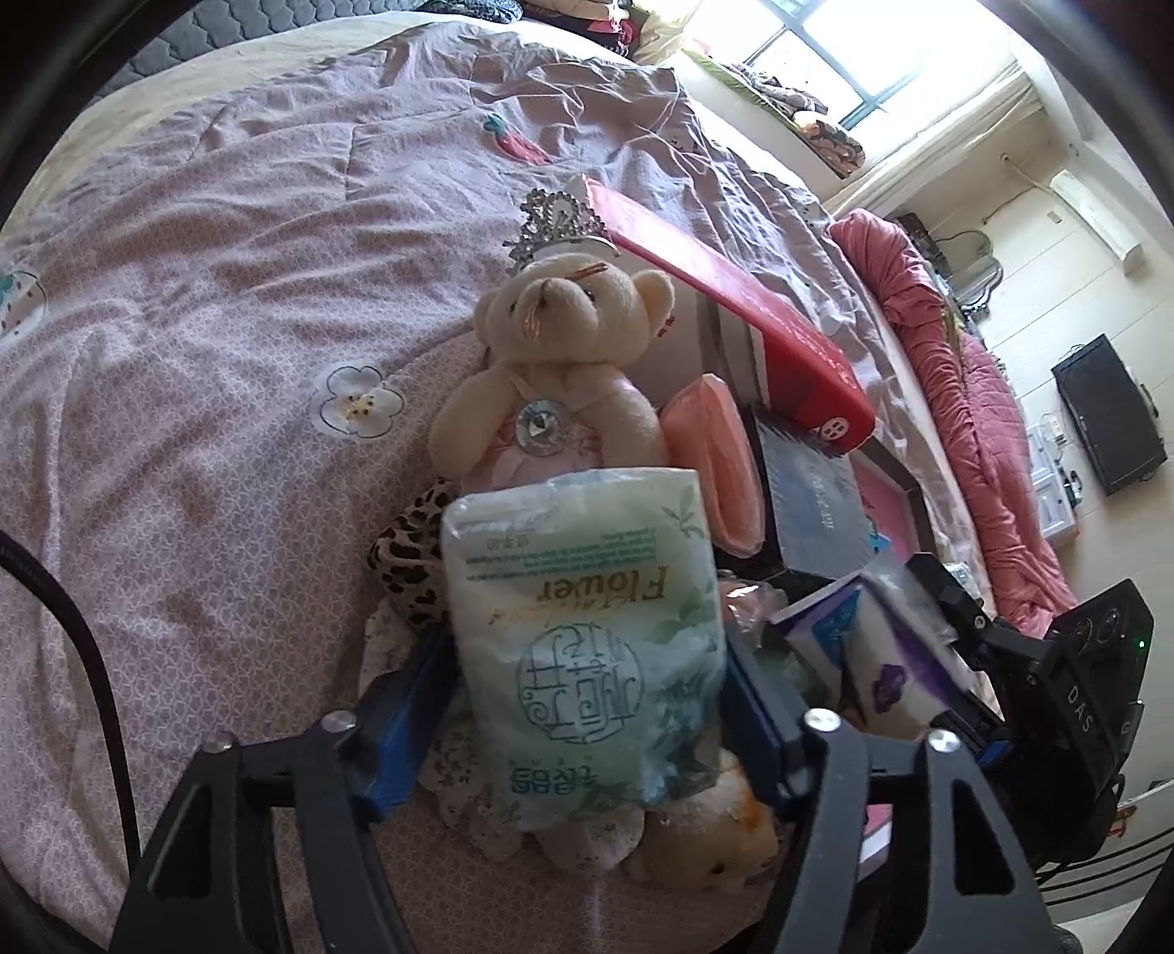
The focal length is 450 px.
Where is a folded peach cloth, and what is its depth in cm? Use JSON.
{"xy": [716, 463], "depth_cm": 10.5}
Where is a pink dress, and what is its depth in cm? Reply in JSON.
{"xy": [528, 465], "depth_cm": 11.7}
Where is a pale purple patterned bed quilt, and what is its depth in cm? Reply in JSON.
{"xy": [221, 331], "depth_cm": 11.6}
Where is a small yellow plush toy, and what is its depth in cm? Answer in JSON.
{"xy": [705, 837], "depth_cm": 11.7}
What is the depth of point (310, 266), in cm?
14.6
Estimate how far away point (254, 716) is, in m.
0.090
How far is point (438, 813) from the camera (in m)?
0.107
